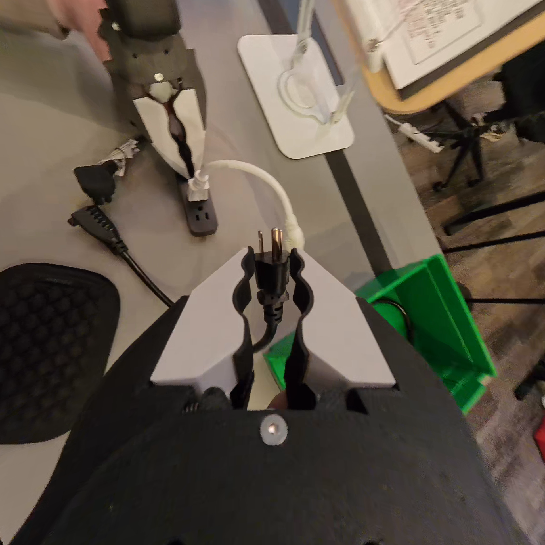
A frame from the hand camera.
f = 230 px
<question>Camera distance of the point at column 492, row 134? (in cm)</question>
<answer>About 182.0 cm</answer>
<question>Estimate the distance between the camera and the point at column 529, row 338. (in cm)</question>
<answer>About 176.8 cm</answer>
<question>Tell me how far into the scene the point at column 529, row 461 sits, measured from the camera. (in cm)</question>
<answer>About 160.1 cm</answer>
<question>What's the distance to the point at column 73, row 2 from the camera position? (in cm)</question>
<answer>About 22.1 cm</answer>
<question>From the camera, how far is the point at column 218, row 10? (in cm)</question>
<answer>About 38.5 cm</answer>
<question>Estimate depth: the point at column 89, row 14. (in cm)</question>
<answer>About 22.2 cm</answer>
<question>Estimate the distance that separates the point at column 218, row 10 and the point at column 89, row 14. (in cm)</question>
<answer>About 26.6 cm</answer>
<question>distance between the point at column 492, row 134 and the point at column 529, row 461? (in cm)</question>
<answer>About 243.4 cm</answer>
